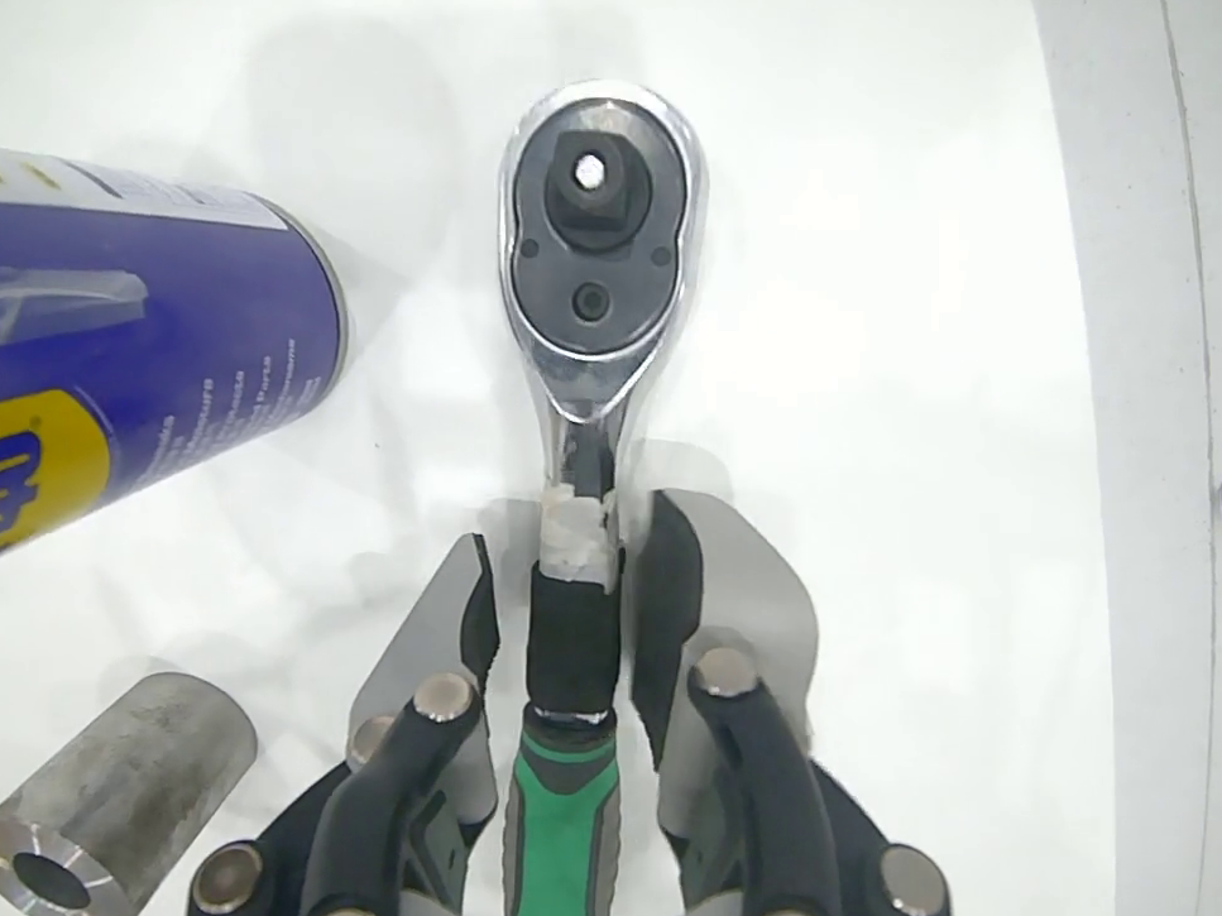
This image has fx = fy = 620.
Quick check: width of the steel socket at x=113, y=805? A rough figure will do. roughly 4 cm
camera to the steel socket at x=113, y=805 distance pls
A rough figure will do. Its depth is about 13 cm.
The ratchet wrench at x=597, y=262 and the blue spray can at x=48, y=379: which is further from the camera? I'd go with the ratchet wrench.
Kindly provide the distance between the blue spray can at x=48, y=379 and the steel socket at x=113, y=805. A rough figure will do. 11 cm
